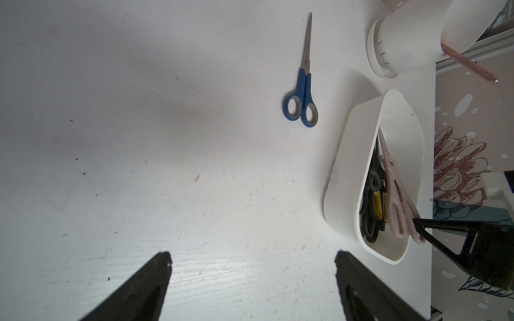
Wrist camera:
Question: Does the hand's line of travel pass the blue scissors @ 303,91 at a distance of 40 millimetres or less?
Answer: No

Question: left shift needed to align gripper with the white domed container @ 412,42?
Answer: No

Question: the box @ 348,166 less than 500 millimetres from the end effector fingertips
Answer: Yes

Question: How far away does the blue scissors @ 303,91 sit from the point where this was shot? Report lengths in mm. Answer in a sentence.
Answer: Measured from the camera, the blue scissors @ 303,91 is 268 millimetres away.

Question: how far do I still have to push forward to be even with the white domed container @ 412,42
Report lengths in mm. Answer in a sentence.
Answer: Looking down the gripper's axis, the fingertips are behind the white domed container @ 412,42 by 294 millimetres.

